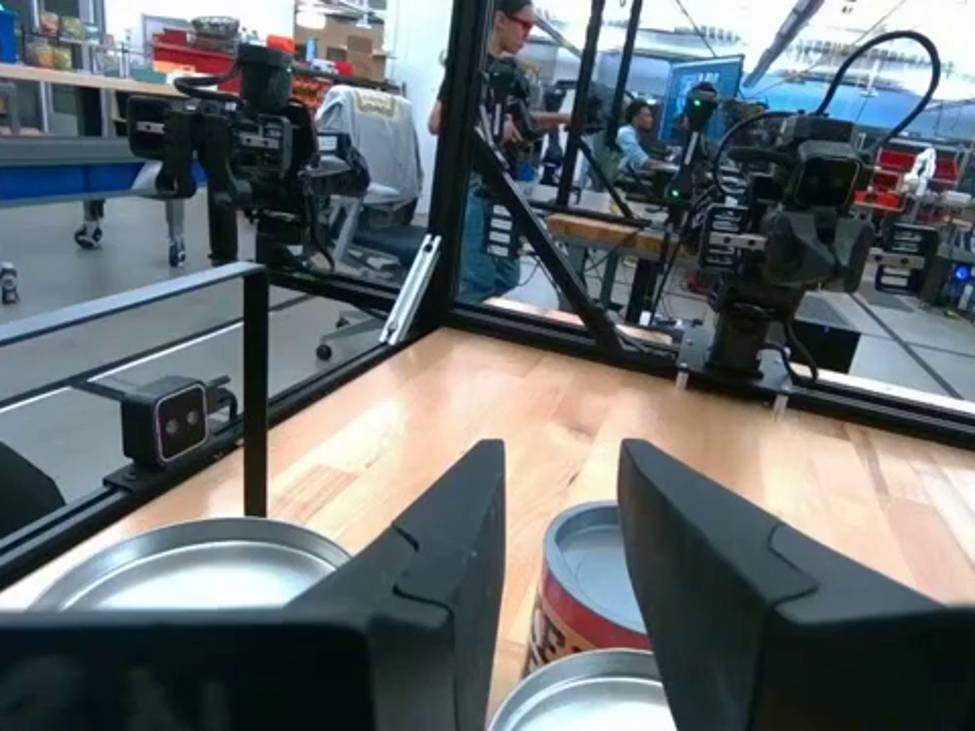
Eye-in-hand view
1. Please find the distance between the red-sided can @ [583, 610] and the gripper's fingertips.
3 inches
